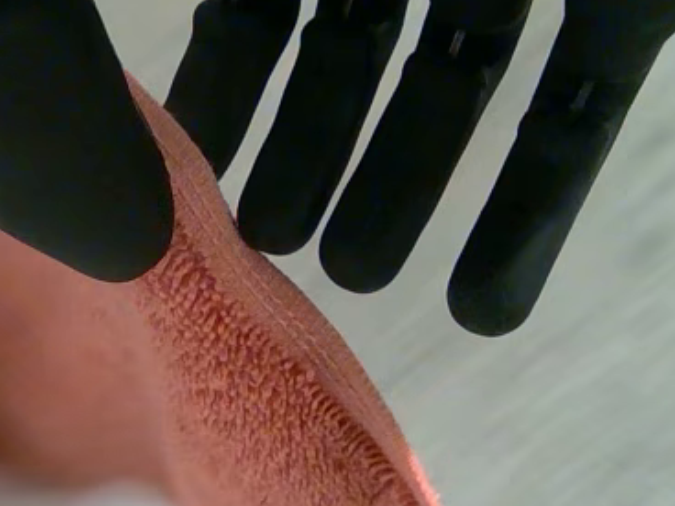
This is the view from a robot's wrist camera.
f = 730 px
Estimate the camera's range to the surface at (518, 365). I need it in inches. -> 24.0 inches
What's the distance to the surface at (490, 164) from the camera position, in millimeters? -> 649 millimeters
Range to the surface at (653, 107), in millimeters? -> 620 millimeters
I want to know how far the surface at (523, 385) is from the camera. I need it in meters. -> 0.606 meters
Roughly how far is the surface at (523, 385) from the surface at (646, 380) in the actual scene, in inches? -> 3.6 inches
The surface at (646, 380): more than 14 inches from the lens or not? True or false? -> True
